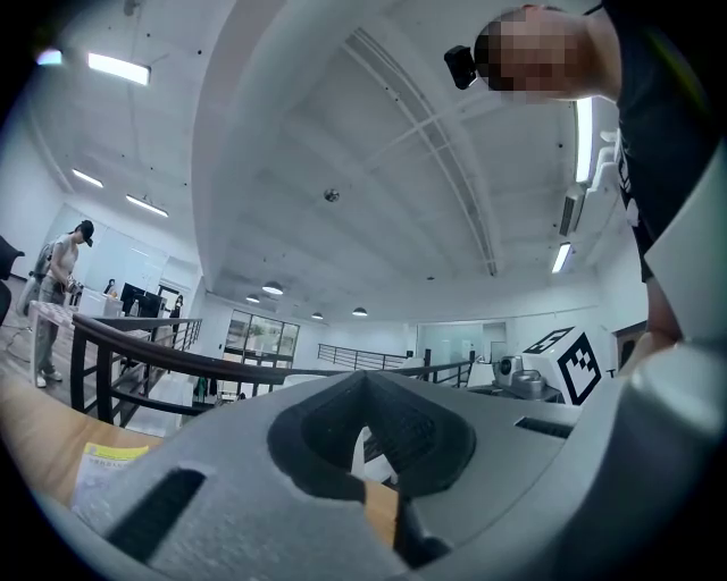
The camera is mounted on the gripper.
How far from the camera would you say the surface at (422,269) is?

Roughly 5.27 meters

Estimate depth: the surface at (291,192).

Roughly 2.97 meters

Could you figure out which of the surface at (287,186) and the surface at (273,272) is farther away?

The surface at (273,272)

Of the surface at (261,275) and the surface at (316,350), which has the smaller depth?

The surface at (261,275)

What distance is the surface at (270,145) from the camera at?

Roughly 2.03 meters

